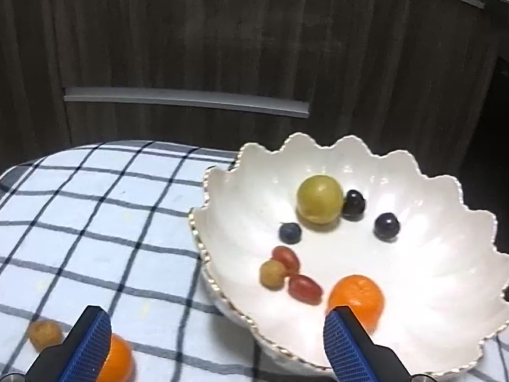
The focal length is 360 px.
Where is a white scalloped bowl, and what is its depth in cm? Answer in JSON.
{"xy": [444, 277], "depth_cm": 28.7}
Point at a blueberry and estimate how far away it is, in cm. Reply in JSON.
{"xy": [386, 224], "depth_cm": 33.3}
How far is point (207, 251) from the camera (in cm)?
25.3
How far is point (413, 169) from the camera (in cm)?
35.1
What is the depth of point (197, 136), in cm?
84.2
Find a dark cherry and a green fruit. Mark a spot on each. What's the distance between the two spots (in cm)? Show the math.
Dark cherry: at (353, 208), depth ~ 35.6 cm
Green fruit: at (321, 197), depth ~ 33.2 cm
Gap across the image ~ 4.4 cm
Depth gap = 35.6 - 33.2 = 2.4 cm
Distance = sqrt(gap across the image**2 + depth gap**2) = sqrt(4.4**2 + 2.4**2) = 5.0 cm
